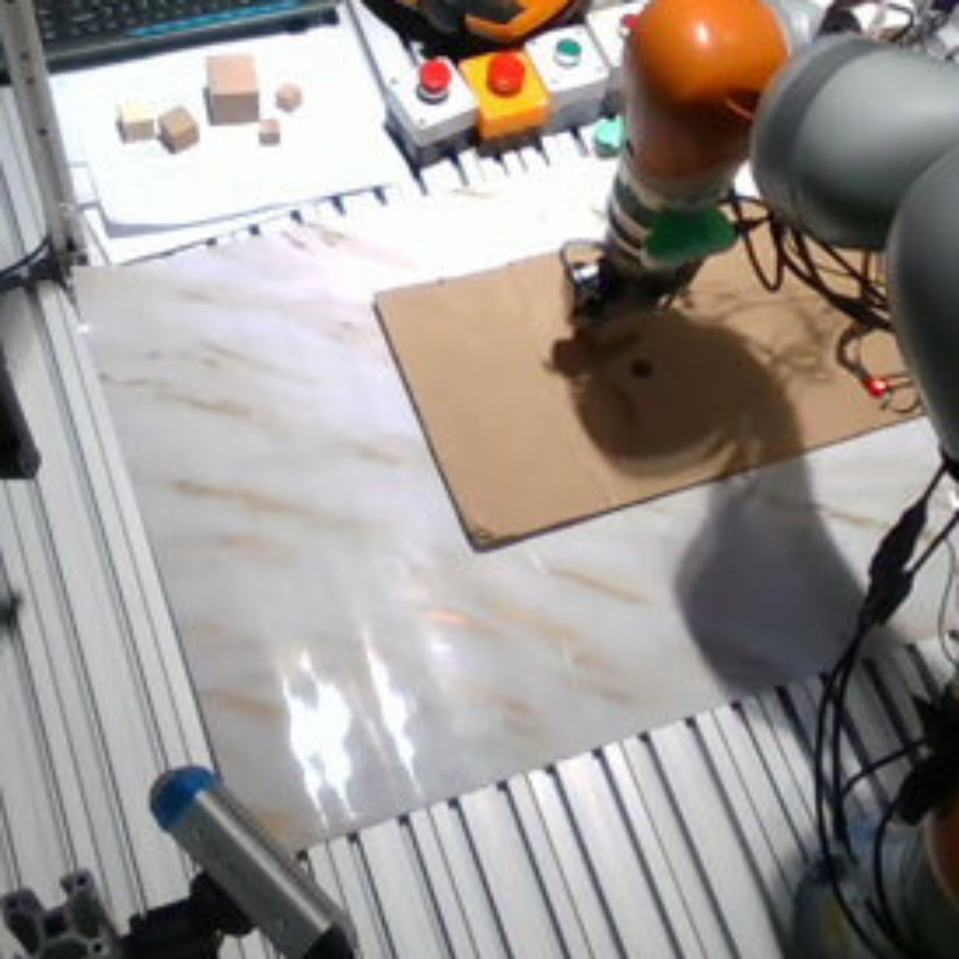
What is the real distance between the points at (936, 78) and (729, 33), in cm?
20.2
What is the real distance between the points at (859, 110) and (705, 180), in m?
0.26
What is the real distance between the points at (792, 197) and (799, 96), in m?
0.07
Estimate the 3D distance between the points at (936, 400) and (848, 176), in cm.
17.6
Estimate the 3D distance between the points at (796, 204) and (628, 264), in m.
0.38
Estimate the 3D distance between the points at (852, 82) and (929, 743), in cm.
42.3
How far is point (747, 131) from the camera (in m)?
1.19
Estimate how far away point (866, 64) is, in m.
1.02
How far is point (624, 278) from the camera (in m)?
1.46
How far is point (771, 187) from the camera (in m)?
1.07
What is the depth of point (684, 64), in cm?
115.1
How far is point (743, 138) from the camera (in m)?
1.20
